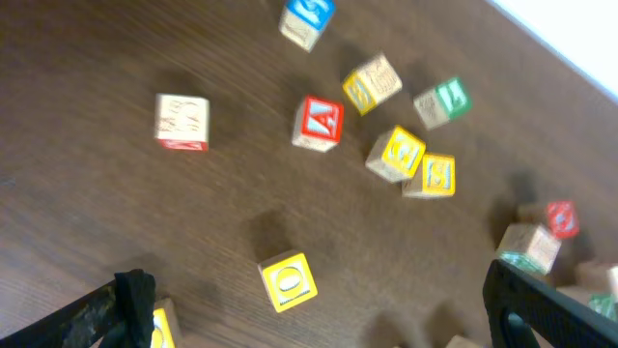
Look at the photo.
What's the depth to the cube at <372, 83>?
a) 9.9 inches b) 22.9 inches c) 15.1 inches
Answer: a
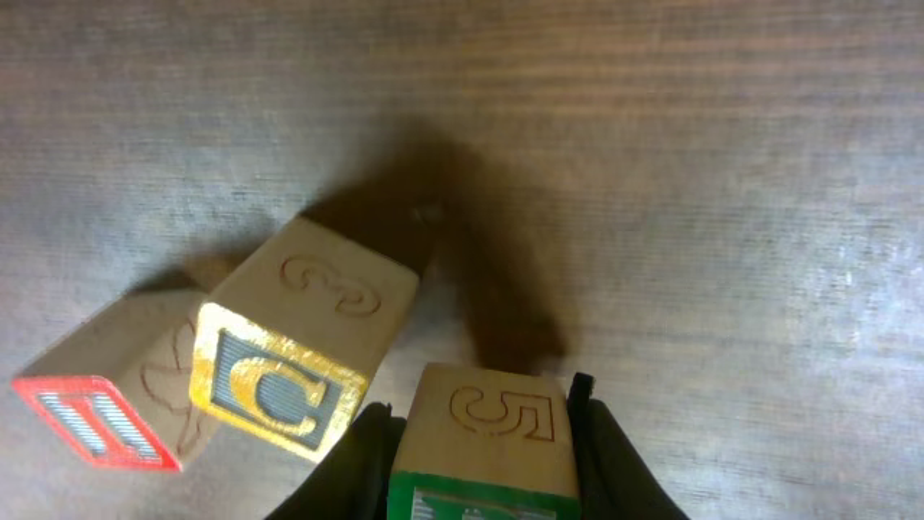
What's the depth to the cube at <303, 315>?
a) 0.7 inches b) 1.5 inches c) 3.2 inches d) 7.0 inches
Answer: c
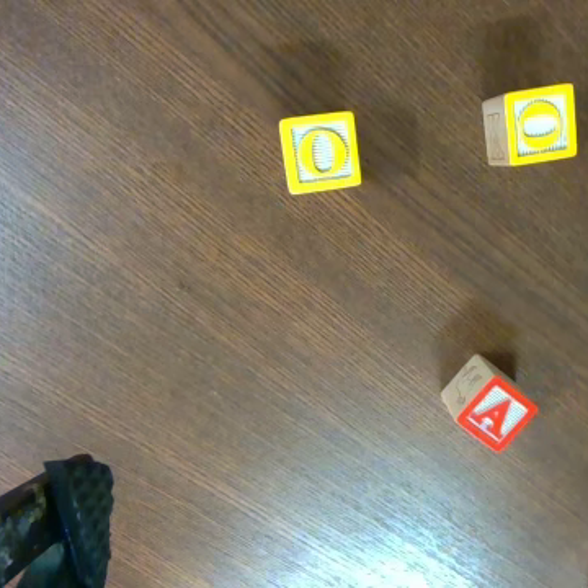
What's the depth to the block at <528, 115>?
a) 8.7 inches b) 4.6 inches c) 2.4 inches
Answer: a
